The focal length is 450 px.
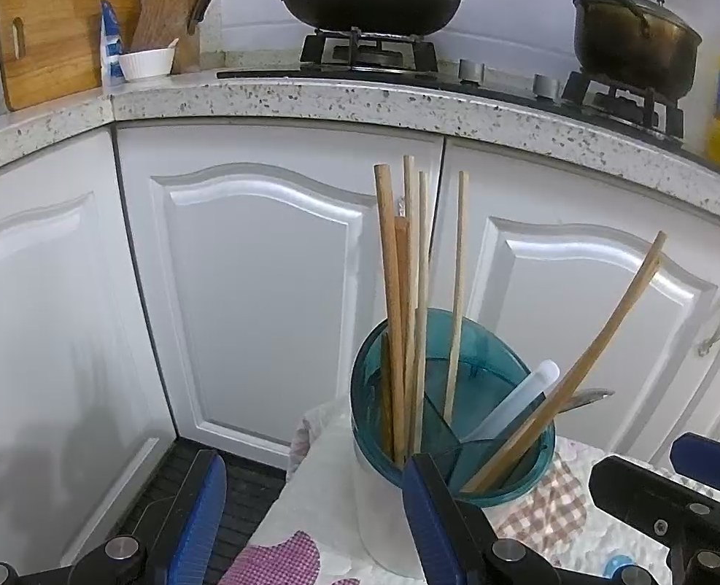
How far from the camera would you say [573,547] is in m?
0.280

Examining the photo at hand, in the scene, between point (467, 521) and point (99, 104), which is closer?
point (467, 521)

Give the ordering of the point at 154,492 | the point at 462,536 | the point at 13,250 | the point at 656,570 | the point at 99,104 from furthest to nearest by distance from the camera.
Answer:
the point at 154,492
the point at 99,104
the point at 13,250
the point at 656,570
the point at 462,536

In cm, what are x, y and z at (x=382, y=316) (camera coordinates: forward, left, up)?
(60.1, -3.0, -3.1)

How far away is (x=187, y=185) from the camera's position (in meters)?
0.573

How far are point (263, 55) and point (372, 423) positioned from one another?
1.018 meters

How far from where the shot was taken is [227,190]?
1.847 feet

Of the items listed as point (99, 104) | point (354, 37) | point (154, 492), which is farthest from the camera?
point (154, 492)

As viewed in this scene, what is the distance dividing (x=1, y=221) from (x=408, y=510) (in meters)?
0.523

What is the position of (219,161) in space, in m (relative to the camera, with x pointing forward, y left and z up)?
(0.544, 0.175, 0.173)

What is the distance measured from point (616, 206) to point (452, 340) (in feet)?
1.050

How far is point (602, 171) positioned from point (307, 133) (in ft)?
1.075

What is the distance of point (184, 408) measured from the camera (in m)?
0.824

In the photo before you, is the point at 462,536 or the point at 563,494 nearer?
the point at 462,536

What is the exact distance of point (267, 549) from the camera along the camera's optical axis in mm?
269

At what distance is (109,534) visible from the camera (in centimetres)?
64.8

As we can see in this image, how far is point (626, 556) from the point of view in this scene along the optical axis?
26.9 cm

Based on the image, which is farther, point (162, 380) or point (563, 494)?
point (162, 380)

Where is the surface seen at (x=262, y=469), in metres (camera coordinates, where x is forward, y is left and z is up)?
(0.862, 0.199, -0.363)

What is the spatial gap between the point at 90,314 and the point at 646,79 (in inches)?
36.25

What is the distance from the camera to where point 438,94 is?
44.0 centimetres

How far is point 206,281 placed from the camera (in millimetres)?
649

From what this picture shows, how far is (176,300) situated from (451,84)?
0.524 m
